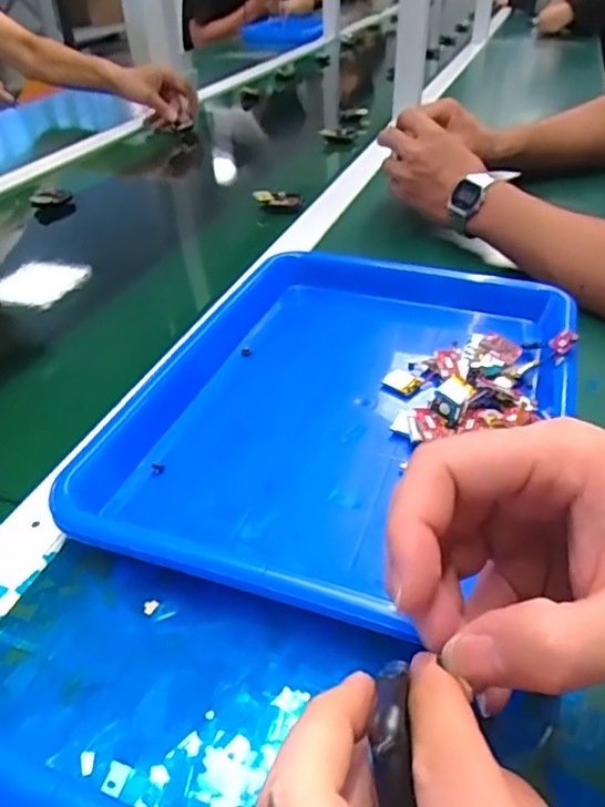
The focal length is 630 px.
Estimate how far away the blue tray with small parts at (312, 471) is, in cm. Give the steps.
Edges: (54, 520), (574, 305)
Physical size ≈ 36.7 cm
Apparent size = sqrt((574 - 54)^2 + (520 - 305)^2) = 563 px
Depth = focal length * physical size / apparent size = 630 * 36.7 / 563 = 41.1 cm
